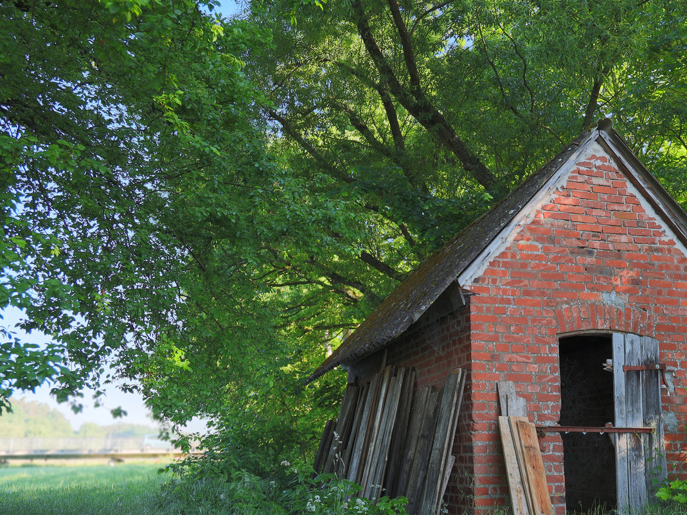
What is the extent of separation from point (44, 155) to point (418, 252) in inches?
373

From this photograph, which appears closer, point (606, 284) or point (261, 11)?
point (606, 284)

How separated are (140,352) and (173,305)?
788 mm

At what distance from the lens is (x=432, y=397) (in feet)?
26.6

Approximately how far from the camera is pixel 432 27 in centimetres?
1478

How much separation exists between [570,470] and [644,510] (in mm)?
4379

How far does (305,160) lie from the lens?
16314 millimetres

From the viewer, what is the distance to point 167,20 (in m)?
6.78

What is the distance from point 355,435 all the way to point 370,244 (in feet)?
22.0

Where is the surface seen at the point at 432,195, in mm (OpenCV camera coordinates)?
(1984, -1379, 14809)

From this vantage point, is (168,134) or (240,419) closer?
(168,134)

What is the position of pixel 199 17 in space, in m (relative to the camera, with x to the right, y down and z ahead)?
(-1.64, -2.76, 7.99)

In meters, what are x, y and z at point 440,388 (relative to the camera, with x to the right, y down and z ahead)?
(1.18, 1.59, 8.03)

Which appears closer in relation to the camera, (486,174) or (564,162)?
(564,162)

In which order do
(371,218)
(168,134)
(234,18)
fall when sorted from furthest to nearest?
(371,218) > (234,18) > (168,134)

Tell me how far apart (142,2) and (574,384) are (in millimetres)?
9135

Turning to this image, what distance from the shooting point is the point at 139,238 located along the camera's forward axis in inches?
359

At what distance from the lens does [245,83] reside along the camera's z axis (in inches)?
409

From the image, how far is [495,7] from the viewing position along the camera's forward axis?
547 inches

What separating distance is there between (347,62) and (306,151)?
2.32 metres

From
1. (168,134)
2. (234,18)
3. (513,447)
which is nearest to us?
(513,447)

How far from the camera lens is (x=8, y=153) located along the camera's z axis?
23.0ft

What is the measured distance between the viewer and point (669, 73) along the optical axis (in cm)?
1375
